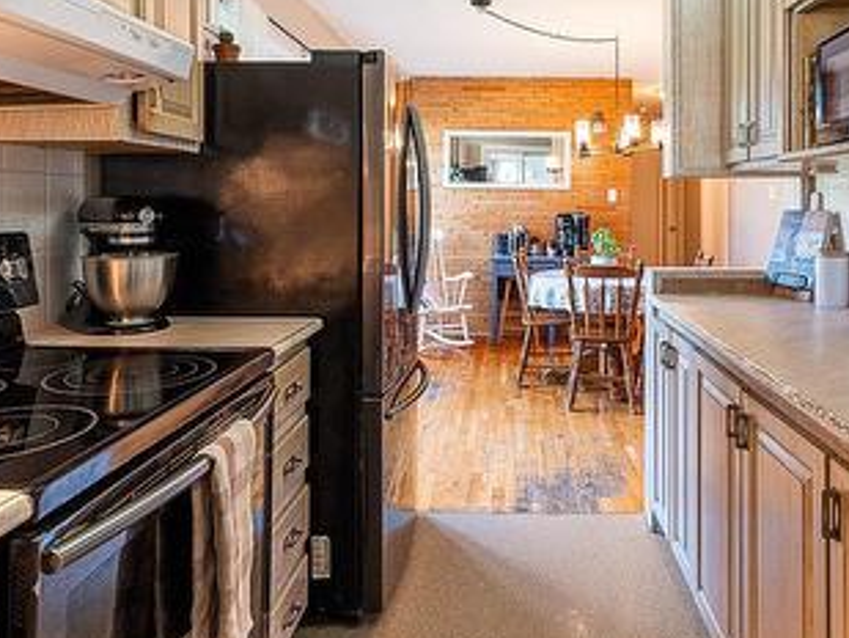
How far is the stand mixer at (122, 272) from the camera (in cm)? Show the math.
Edges: (120, 196), (120, 332)
Real size ≈ 34.3 cm
Apparent size = 332 - 196 = 136 px
Focal length ≈ 740 px
Depth = focal length · real size / apparent size = 740 · 34.3 / 136 = 186.6 cm
